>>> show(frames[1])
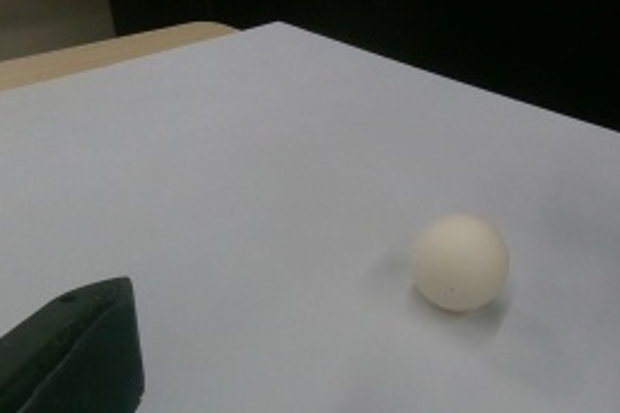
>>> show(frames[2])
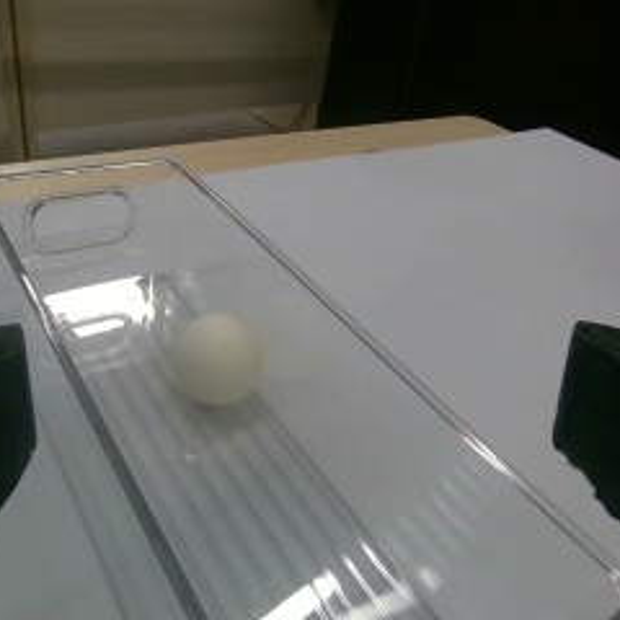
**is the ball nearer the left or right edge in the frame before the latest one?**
right

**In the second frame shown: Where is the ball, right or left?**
left

